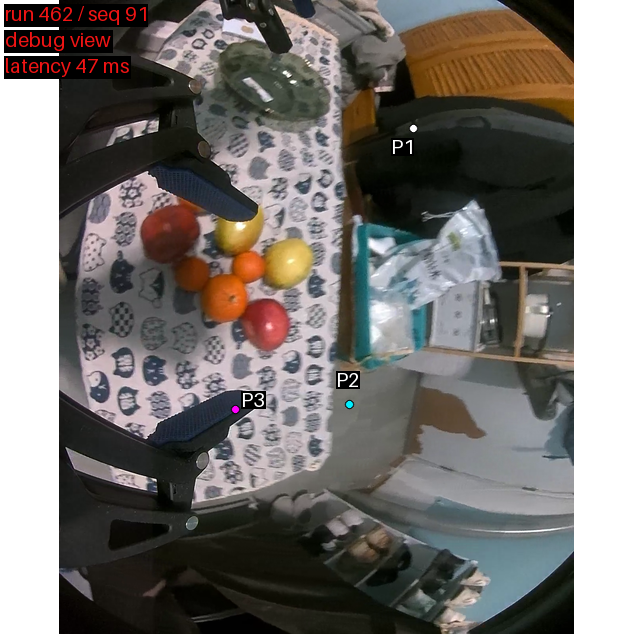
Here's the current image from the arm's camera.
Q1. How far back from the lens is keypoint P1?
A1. Maybe 54.3 centimetres.

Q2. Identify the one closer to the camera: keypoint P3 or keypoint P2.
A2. That's keypoint P3.

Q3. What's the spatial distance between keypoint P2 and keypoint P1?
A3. ~115.9 centimetres

